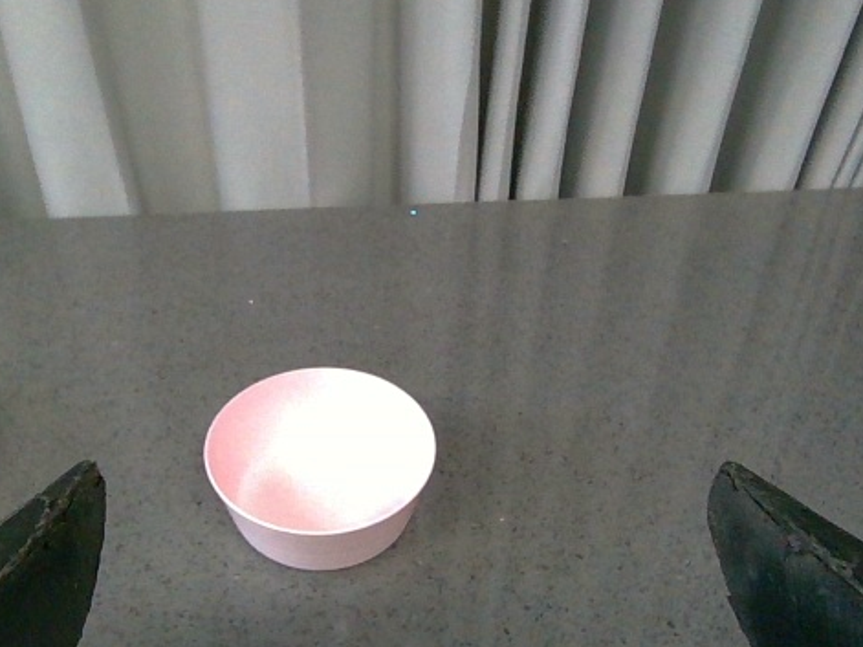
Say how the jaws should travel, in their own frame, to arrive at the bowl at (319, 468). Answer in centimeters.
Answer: 2.5 cm to the left, then 22.0 cm down, then 25.0 cm forward.
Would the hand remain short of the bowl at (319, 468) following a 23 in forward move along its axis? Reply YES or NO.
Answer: NO.
